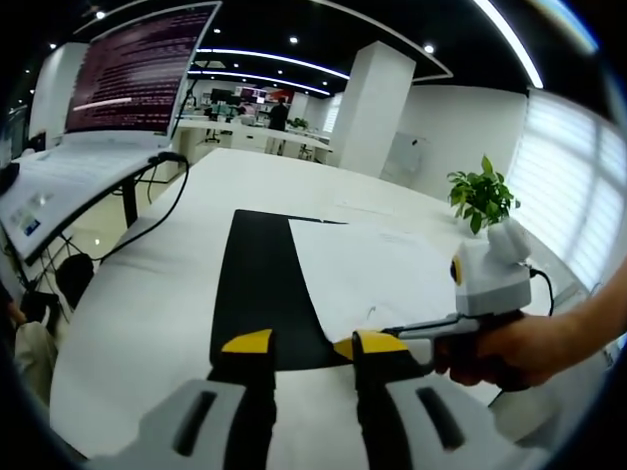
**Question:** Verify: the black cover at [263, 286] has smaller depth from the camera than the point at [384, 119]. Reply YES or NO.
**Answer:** YES

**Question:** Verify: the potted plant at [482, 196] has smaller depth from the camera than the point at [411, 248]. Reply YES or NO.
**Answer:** NO

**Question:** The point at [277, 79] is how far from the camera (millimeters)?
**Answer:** approx. 5419 mm

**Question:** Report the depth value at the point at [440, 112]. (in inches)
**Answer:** approx. 101 in

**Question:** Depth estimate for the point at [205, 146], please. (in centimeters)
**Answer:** approx. 419 cm

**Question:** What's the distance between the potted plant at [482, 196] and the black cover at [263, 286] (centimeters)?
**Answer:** approx. 96 cm

